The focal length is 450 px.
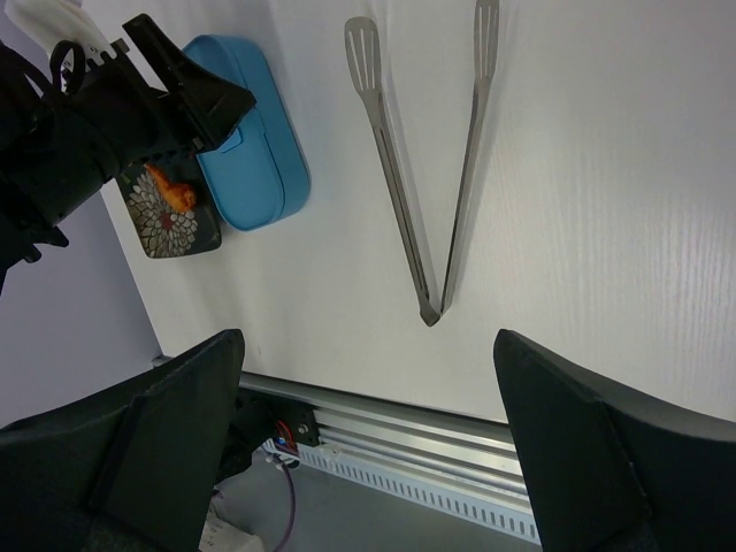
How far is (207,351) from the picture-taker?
11.9cm

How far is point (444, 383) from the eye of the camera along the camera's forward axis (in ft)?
1.552

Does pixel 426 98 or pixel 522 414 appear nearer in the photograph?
pixel 522 414

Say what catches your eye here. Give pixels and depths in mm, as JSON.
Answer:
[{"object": "dark patterned plate", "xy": [161, 224], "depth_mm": 640}]

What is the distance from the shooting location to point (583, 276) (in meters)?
0.354

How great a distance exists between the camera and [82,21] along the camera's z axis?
11.85 inches

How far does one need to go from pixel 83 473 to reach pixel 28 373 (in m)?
0.801

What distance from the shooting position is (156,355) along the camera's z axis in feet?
2.820

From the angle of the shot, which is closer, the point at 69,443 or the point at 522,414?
the point at 69,443

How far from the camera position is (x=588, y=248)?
0.344 metres

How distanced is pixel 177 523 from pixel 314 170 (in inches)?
15.87

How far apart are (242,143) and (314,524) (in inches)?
24.31

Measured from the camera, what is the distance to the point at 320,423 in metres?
0.624

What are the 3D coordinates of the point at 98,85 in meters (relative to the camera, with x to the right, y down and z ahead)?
(-0.192, -0.137, 0.311)

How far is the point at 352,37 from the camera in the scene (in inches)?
15.07

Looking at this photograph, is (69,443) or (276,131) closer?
(69,443)

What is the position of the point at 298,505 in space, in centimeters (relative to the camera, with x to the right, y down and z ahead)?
(-12.3, 37.3, 74.4)

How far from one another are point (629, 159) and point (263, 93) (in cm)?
32.3
